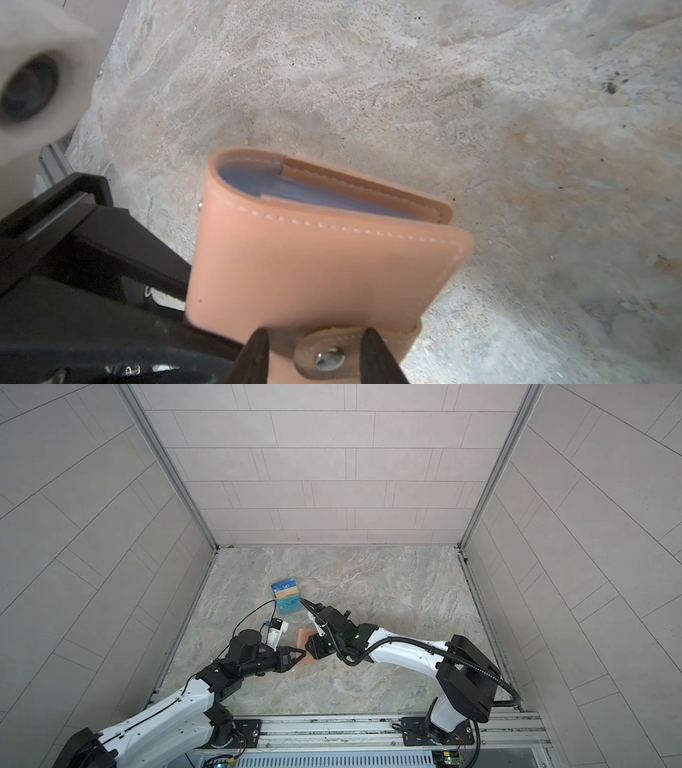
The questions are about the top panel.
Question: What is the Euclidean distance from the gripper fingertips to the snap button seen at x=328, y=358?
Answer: Roughly 0.8 cm.

